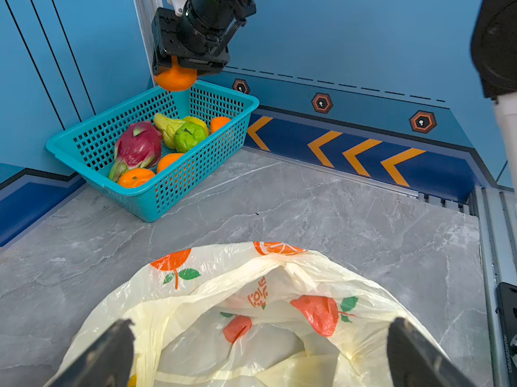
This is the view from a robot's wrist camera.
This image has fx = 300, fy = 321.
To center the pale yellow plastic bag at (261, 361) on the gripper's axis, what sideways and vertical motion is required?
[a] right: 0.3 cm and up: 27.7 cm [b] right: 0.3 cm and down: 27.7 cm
[b]
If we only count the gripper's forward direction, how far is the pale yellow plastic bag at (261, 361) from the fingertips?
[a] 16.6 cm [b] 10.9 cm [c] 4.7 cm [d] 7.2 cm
[a]
